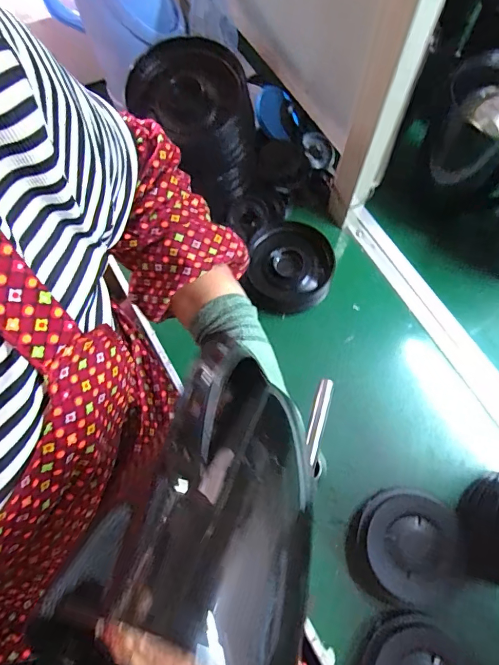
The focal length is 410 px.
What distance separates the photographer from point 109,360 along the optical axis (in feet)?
0.985

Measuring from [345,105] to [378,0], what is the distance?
5.30 inches

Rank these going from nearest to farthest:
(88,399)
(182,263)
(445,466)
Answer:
1. (88,399)
2. (182,263)
3. (445,466)

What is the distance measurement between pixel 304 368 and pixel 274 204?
9.50 inches

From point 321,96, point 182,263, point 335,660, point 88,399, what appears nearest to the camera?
point 88,399

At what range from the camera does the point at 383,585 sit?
0.456m

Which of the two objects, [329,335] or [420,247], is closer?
[329,335]

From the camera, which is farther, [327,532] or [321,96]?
[321,96]

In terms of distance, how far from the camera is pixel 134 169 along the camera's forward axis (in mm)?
355

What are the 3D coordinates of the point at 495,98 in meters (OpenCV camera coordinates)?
(0.289, -0.276, 0.482)

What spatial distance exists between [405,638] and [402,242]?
0.513 metres

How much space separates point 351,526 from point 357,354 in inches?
8.45

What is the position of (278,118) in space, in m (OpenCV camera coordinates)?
(0.045, -0.335, 0.641)

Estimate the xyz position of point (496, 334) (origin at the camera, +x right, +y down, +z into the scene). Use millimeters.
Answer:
(348, 3, 577)

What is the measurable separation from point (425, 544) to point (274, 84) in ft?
2.182

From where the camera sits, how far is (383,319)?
0.572 metres

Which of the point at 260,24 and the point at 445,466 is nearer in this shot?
the point at 445,466

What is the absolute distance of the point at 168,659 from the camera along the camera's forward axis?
0.205 m

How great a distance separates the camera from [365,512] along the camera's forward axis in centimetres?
49.1

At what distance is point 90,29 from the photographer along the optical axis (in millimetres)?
570

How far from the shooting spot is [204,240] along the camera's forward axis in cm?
37.9

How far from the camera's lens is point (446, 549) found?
1.513 feet

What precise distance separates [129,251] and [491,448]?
65.4 centimetres
